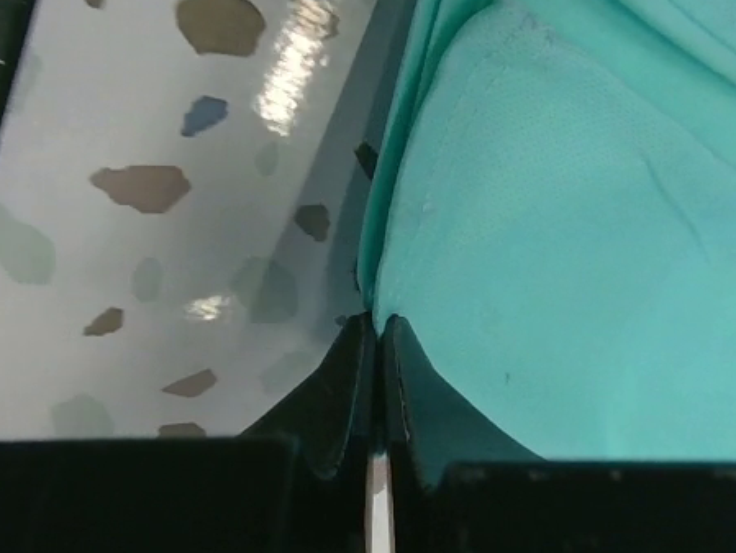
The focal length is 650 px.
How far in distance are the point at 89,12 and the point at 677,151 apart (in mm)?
156

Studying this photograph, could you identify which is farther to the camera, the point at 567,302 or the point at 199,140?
the point at 567,302

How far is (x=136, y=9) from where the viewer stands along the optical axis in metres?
0.134

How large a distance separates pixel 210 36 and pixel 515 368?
12.7 cm

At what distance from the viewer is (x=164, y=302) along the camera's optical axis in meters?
0.162

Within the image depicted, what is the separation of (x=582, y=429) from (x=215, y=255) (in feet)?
0.441

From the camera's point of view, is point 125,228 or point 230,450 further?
point 125,228

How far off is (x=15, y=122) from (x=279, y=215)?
0.200 ft

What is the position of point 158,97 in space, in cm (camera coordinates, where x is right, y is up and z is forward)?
(-4.6, 4.0, 14.3)

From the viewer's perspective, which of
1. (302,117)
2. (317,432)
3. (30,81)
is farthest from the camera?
(302,117)

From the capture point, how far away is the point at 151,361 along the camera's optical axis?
0.547ft

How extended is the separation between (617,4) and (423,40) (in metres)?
0.054

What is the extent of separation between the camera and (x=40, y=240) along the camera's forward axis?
14.7cm

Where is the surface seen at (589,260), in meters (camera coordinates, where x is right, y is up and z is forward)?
(0.065, 0.005, 0.189)

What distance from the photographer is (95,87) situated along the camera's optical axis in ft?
0.452

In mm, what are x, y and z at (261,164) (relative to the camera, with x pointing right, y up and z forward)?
(-26, 27, 156)

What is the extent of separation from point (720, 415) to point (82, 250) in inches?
8.76

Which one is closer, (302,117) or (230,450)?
(230,450)

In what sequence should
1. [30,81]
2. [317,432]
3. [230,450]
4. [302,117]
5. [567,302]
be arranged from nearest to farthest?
[230,450] < [317,432] < [30,81] < [302,117] < [567,302]

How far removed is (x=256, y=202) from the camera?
15.9cm

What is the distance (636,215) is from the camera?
0.186 meters

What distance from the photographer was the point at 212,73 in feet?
0.472

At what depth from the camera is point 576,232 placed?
18.3 cm
